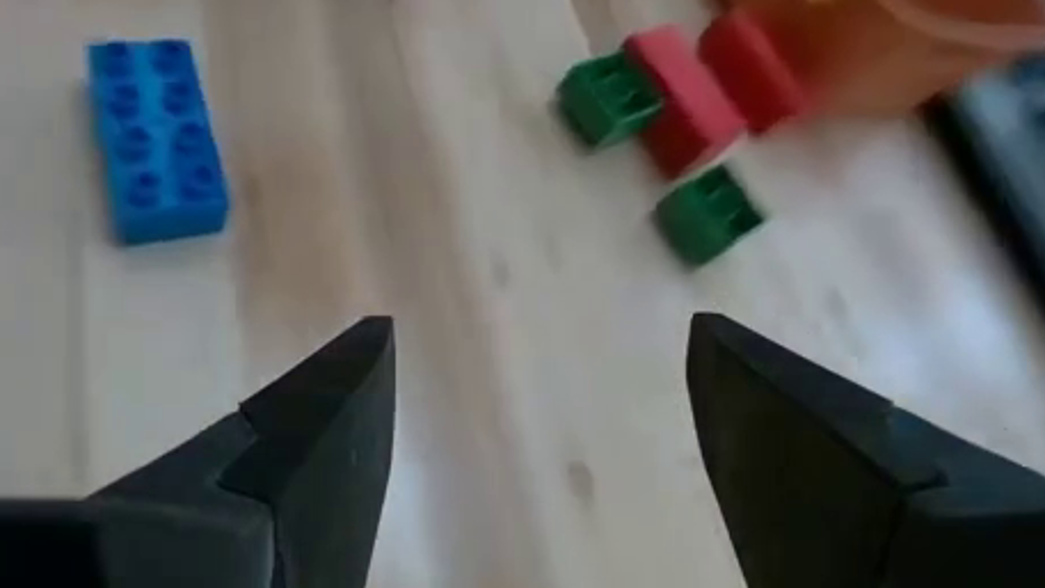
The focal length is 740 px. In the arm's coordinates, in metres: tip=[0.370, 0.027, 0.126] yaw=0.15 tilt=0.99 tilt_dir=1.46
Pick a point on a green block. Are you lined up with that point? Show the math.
Green block: at (707, 216)
Going straight down, the gripper lands at: (342, 524)
Error right in the image: about 0.131 m
Error up in the image: about 0.122 m
Image right, in the arm's axes = (cos(yaw), sin(yaw)) = (cos(0.15), sin(0.15)) = (0.989, 0.149)
Image up, in the arm's axes = (-sin(yaw), cos(yaw)) = (-0.149, 0.989)
Move = error right * image right + error up * image up = 0.131 * (0.989, 0.149) + 0.122 * (-0.149, 0.989) = (0.111, 0.140) m
Target = tip + move = (0.370, 0.027) + (0.111, 0.140) = (0.481, 0.167) m
Distance to move = sqrt(0.111^2 + 0.140^2) = 0.179 m
Lined up (within 0.02 m)? 0.179 >= 0.02, so no
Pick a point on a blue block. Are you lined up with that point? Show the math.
Blue block: at (152, 117)
Going straight down, the gripper lands at: (342, 524)
Error right in the image: about -0.076 m
Error up in the image: about 0.110 m
Image right, in the arm's axes = (cos(yaw), sin(yaw)) = (cos(0.15), sin(0.15)) = (0.989, 0.149)
Image up, in the arm's axes = (-sin(yaw), cos(yaw)) = (-0.149, 0.989)
Move = error right * image right + error up * image up = -0.076 * (0.989, 0.149) + 0.110 * (-0.149, 0.989) = (-0.092, 0.097) m
Target = tip + move = (0.370, 0.027) + (-0.092, 0.097) = (0.278, 0.124) m
Distance to move = sqrt((-0.092)^2 + 0.097^2) = 0.134 m
Lined up (within 0.02 m)? 0.134 >= 0.02, so no
